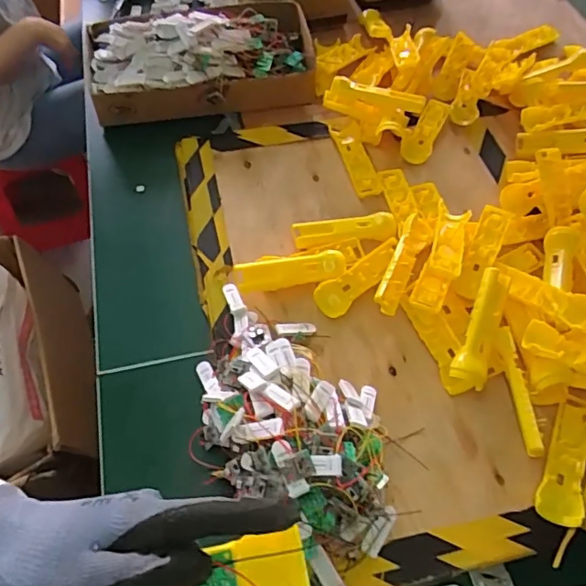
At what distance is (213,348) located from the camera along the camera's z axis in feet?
2.40

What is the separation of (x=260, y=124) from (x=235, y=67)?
0.359ft

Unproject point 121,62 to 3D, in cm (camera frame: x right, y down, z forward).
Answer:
(-31.3, -42.0, 97.8)

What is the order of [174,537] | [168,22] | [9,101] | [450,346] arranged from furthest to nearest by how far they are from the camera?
[9,101], [168,22], [450,346], [174,537]

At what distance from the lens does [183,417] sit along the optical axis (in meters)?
0.73

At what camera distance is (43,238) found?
1663mm

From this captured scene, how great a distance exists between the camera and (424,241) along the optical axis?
0.80 metres

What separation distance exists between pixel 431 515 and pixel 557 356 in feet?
0.79

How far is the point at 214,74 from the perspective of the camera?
93.8cm

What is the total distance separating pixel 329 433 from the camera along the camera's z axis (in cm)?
58.0

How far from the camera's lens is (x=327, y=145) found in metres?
0.93

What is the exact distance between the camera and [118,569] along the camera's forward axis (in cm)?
27.1

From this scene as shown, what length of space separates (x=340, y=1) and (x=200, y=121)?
39.2cm

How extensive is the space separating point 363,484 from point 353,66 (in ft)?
2.54

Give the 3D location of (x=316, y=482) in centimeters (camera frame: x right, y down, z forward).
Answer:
(2.4, 19.4, 55.2)

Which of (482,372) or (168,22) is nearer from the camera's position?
(482,372)

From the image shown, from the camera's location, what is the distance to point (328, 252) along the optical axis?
0.78 metres

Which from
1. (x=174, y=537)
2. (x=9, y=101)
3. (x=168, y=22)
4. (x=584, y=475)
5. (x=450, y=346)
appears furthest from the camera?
(x=9, y=101)

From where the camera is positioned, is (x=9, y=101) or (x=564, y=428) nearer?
(x=564, y=428)

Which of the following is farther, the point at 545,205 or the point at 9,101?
the point at 9,101

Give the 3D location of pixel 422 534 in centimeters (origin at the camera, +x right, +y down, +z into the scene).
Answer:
(14.4, 26.9, 60.1)

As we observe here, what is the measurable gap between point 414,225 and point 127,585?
2.130 ft
